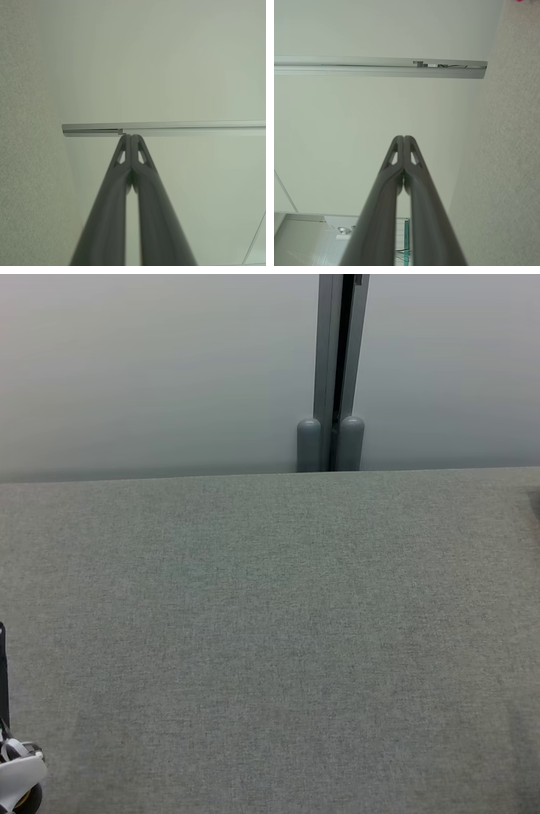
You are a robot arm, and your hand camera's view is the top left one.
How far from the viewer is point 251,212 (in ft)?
3.267

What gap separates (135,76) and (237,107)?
43.3cm

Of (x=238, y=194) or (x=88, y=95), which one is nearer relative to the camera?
(x=88, y=95)

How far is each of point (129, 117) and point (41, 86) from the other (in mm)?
443

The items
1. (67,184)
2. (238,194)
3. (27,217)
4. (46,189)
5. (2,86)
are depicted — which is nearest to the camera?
(2,86)

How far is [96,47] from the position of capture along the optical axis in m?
0.622

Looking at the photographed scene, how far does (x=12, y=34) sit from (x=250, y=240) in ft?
4.878

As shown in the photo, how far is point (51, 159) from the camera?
1.177ft

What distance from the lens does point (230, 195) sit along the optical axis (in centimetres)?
94.7

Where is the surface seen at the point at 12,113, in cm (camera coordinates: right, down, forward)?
(-16.2, -2.7, 24.1)

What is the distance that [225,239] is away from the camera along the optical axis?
43.32 inches

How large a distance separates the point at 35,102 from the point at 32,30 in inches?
4.96

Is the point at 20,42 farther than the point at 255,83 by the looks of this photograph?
No

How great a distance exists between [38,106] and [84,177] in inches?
25.40

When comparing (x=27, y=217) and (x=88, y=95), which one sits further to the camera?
(x=88, y=95)

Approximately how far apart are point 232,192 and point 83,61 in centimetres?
94.7

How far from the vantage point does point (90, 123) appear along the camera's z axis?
0.758 meters

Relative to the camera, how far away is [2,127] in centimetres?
22.2

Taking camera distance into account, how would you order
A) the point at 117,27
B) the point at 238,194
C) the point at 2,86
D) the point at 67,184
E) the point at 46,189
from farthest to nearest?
the point at 238,194 > the point at 117,27 > the point at 67,184 > the point at 46,189 > the point at 2,86

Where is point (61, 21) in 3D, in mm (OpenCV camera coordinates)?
(-235, -371, 580)

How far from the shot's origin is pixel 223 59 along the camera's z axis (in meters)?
0.633

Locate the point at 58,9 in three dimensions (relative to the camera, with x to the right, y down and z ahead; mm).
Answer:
(-241, -402, 563)

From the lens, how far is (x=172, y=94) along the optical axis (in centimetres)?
70.0
